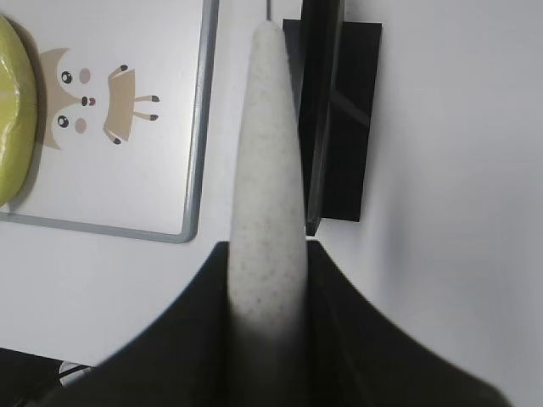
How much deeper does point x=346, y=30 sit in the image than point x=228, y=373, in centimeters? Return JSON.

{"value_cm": 24.8}

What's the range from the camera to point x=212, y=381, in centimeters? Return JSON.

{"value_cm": 7.1}

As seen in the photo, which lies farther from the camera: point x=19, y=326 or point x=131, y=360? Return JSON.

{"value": "point x=19, y=326"}

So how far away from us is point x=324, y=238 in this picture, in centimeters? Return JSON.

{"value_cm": 34.9}

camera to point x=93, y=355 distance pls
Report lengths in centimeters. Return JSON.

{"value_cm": 38.3}

